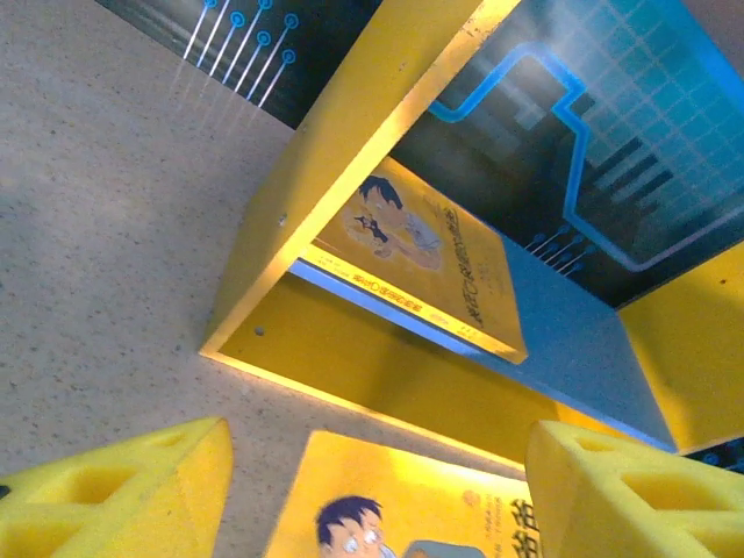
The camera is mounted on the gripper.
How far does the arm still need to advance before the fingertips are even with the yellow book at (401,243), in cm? The yellow book at (401,243): 25.8 centimetres.
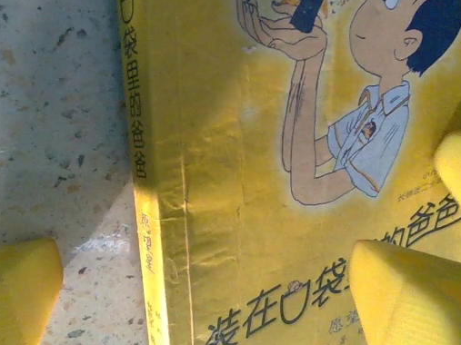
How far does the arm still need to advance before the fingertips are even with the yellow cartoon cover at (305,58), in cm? The yellow cartoon cover: 2.9 centimetres.
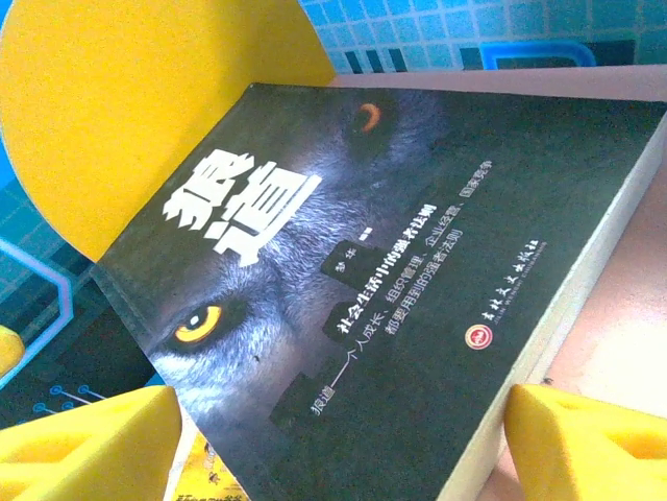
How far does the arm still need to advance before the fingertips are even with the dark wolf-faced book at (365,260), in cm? The dark wolf-faced book: 4.5 centimetres.
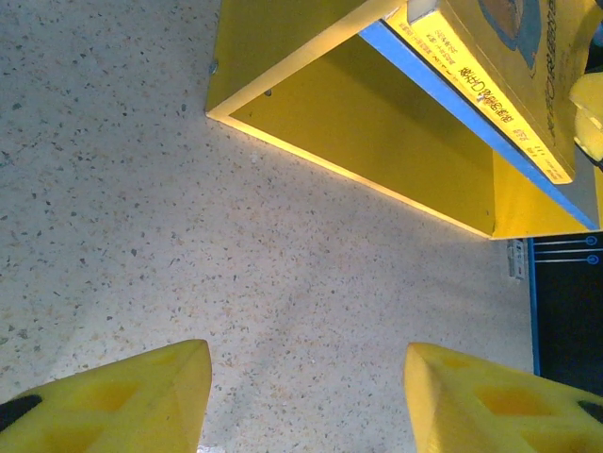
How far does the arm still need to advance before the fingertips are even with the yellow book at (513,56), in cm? The yellow book at (513,56): 15.5 centimetres.
